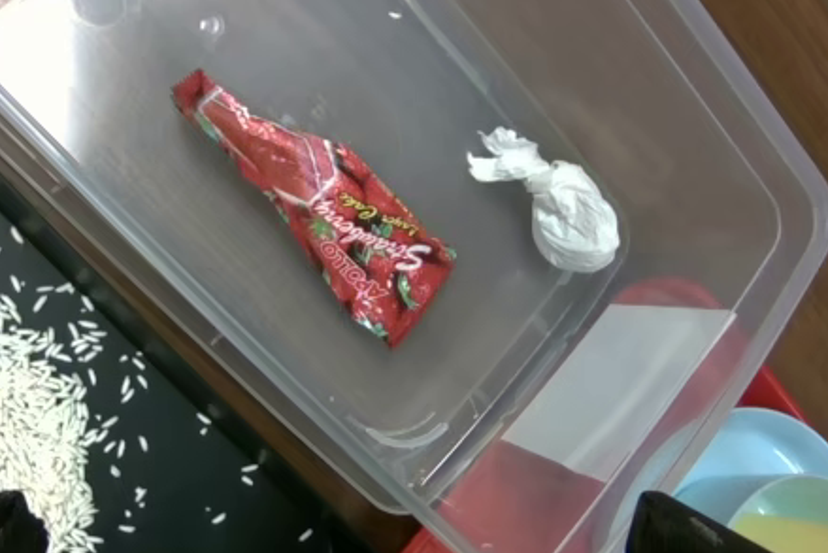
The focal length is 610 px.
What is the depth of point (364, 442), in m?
0.267
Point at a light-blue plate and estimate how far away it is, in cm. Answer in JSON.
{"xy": [764, 446], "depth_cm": 32.7}
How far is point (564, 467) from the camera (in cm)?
22.3
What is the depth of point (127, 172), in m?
0.247
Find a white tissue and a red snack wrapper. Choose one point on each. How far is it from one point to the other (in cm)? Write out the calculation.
White tissue: at (576, 236), depth: about 27.3 cm
Red snack wrapper: at (383, 261), depth: about 26.0 cm
Offset in the image plane: about 8.8 cm
Depth offset = 27.3 - 26.0 = 1.3 cm
Distance = sqrt(offset in the image plane^2 + depth offset^2) = sqrt(8.8^2 + 1.3^2) = 8.9 cm
